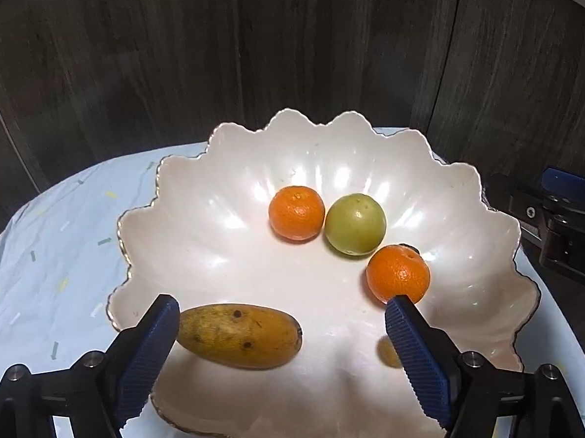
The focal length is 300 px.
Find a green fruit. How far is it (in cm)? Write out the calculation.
Pixel: (355, 225)
Edge pixels: (355, 193), (355, 255)
Apparent span = 255 − 193 = 62 px
Actual span ≈ 4.7 cm
Distance = focal length × actual span / apparent span = 300 × 4.7 / 62 = 22.7 cm
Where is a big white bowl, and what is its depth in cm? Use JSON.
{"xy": [333, 410], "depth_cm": 15.7}
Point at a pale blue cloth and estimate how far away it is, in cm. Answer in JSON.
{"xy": [57, 263], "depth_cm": 23.1}
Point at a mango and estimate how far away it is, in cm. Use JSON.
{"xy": [246, 336], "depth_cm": 14.6}
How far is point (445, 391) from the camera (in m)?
0.062
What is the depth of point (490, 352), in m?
0.142
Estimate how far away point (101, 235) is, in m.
0.257
